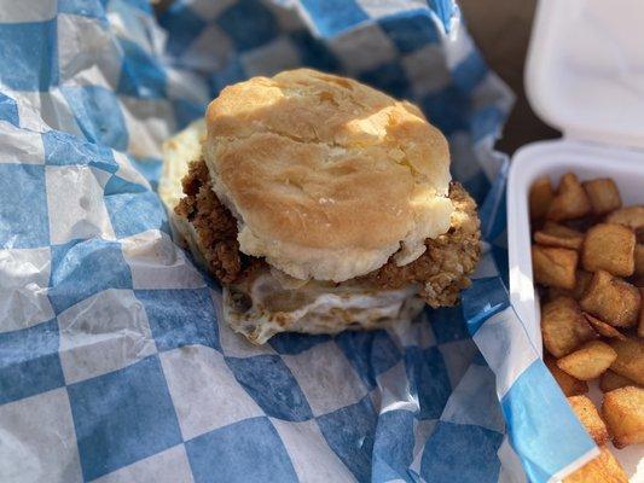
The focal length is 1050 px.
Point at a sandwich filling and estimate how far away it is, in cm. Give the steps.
Position in the image: (390, 277)
Edges: (175, 214), (475, 265)
Span in the image = √((475 - 175)² + (265 - 214)²) = 304 px
True span ≈ 11.4 cm
Distance = focal length × true span / span in the image = 1050 × 11.4 / 304 = 39.4 cm
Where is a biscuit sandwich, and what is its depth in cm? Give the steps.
Position in the image: (319, 207)
Edges: (164, 151), (476, 262)
Span in the image = √((476 - 164)² + (262 - 151)²) = 331 px
True span ≈ 12.3 cm
Distance = focal length × true span / span in the image = 1050 × 12.3 / 331 = 39.0 cm
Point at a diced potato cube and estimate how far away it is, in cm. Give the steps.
Position in the image: (625, 415)
Edges: (622, 388), (627, 444)
Span in the image = √((627 - 622)² + (444 - 388)²) = 56 px
True span ≈ 2.0 cm
Distance = focal length × true span / span in the image = 1050 × 2.0 / 56 = 37.5 cm
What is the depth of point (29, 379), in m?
0.346
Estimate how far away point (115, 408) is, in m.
0.350
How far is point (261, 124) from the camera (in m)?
0.390
